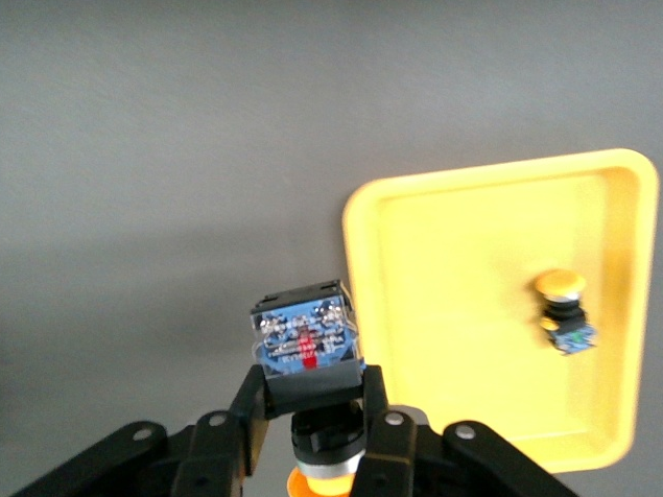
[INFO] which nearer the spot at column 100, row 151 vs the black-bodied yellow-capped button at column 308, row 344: the black-bodied yellow-capped button at column 308, row 344
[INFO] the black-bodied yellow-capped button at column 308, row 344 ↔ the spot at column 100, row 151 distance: 323 mm
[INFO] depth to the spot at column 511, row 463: 95 mm
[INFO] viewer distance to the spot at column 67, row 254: 392 mm
